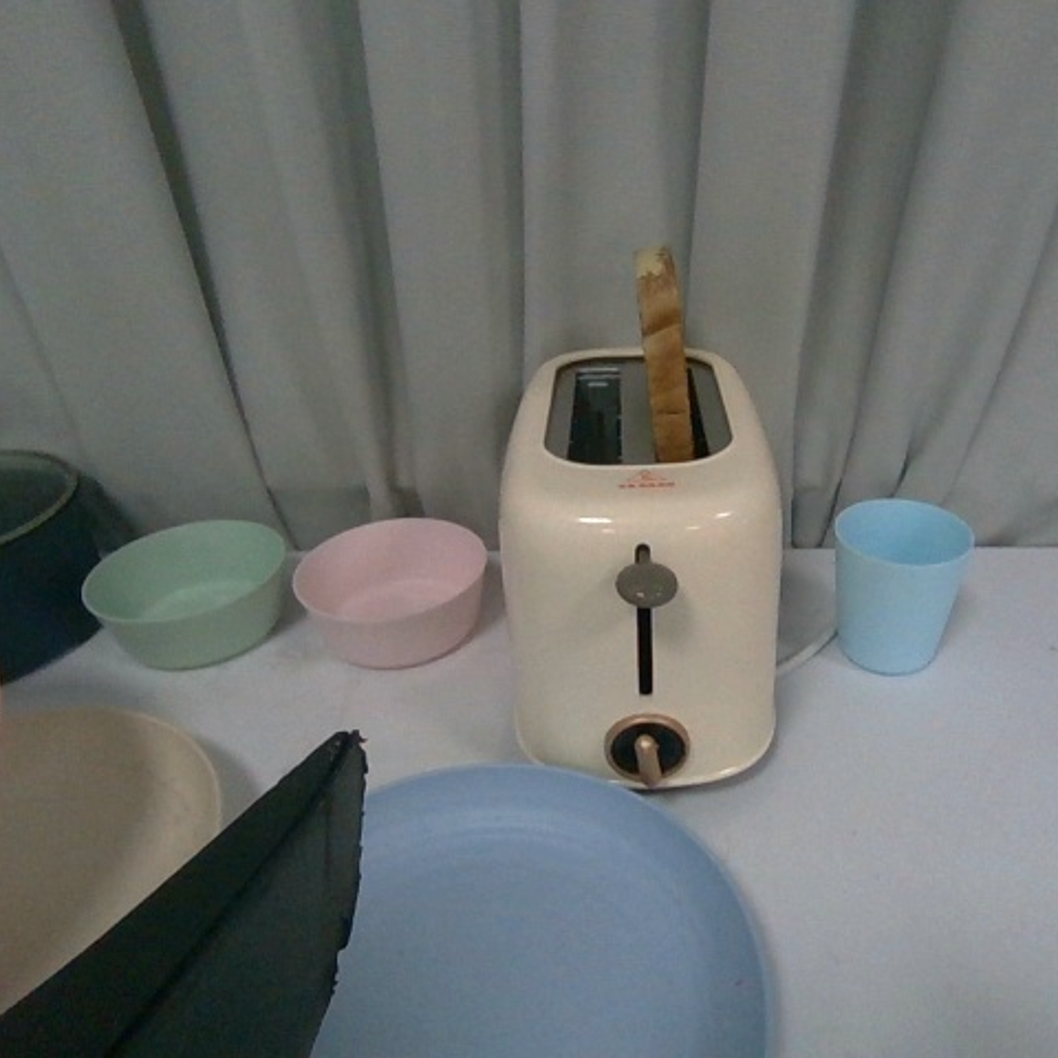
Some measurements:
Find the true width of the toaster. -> It's about 4.8 inches across.
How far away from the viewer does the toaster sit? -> It's 14.2 inches away.
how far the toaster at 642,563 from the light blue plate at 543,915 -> They're about 6.3 inches apart.
